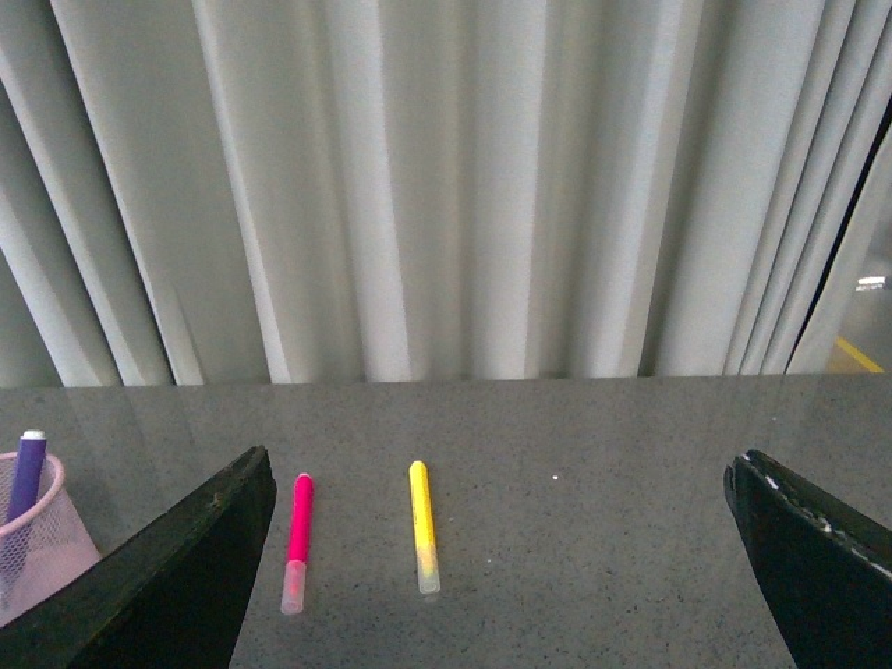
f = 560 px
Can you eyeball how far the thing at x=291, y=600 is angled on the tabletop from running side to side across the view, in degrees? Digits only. 81
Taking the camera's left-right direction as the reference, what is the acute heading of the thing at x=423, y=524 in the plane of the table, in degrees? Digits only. 84
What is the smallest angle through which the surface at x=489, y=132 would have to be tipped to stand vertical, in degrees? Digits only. 2
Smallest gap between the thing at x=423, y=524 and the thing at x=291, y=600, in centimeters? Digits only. 8.3
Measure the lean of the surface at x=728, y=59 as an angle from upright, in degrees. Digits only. 6
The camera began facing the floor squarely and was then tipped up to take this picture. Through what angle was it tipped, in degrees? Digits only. 62
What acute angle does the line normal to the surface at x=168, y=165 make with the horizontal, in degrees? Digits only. 6
